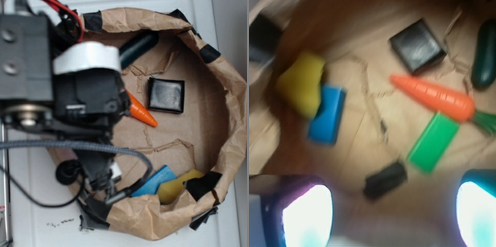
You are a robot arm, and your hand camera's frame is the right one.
> For my lab report, what is the width of the small black block at (385, 179), in inches? No need to be exact.
roughly 1 inch
> Measure longest side of the small black block at (385, 179). Give it in inches. No need to be exact.
roughly 2 inches
> I need the actual distance from the black square at (417, 44) to the small black block at (385, 179), not the on-screen one. Give it in inches. No need to be exact.
roughly 6 inches
> Give me the range from the camera to the black square at (417, 44). Give it in inches. No need to be exact.
roughly 7 inches
